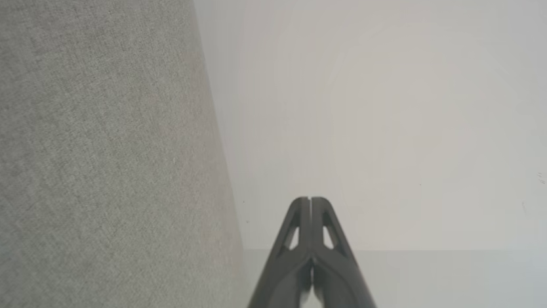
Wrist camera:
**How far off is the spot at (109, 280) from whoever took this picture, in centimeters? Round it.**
About 19 centimeters from the camera.

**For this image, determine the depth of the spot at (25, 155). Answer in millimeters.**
It's 143 millimeters away.

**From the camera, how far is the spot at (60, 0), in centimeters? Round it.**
Maybe 16 centimeters.

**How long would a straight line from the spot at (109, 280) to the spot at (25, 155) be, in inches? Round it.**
About 3 inches.

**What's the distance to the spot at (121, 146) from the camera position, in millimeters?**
Approximately 199 millimeters.

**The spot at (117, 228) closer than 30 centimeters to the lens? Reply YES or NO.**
YES

